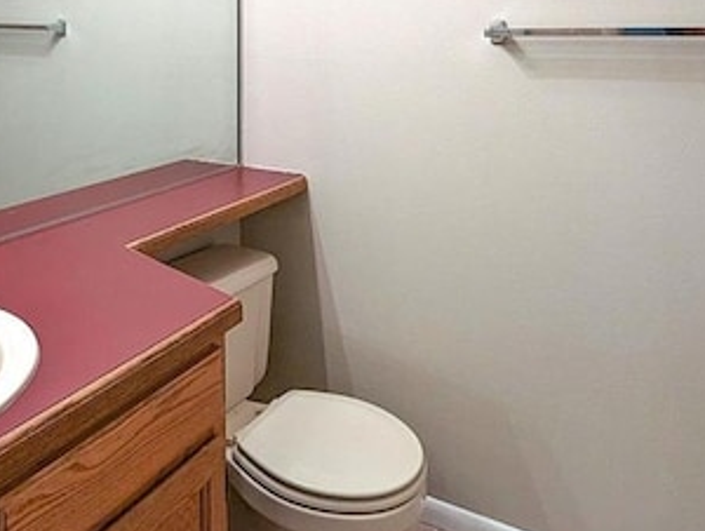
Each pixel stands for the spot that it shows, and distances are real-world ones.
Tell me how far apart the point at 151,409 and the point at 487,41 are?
118 centimetres

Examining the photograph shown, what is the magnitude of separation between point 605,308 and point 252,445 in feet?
2.69

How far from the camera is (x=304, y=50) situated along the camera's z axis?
1990 millimetres

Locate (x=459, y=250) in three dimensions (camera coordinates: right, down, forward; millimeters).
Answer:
(244, -42, 1909)

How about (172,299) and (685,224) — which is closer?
(172,299)

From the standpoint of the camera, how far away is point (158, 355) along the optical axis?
985 mm

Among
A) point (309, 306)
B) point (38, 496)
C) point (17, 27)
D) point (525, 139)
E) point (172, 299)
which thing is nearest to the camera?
point (38, 496)

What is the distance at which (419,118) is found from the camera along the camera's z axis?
188 centimetres

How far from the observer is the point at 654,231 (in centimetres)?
172

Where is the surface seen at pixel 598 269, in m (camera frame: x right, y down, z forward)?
(0.52, 0.00, 1.78)

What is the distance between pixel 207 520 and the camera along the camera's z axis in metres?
1.18

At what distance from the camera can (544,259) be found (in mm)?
1827

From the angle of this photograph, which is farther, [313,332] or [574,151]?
[313,332]

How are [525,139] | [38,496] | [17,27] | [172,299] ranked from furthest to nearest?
1. [525,139]
2. [17,27]
3. [172,299]
4. [38,496]

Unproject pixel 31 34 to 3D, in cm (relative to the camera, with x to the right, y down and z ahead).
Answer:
(-70, -50, 156)

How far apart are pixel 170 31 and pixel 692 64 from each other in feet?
4.01

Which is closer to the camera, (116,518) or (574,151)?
(116,518)

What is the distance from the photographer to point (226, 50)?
208 cm

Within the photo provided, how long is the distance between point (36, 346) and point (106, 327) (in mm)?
117

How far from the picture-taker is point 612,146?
1711 mm

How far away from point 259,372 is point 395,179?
1.97 ft

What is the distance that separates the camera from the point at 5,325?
0.98m

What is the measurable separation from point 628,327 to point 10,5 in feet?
4.86
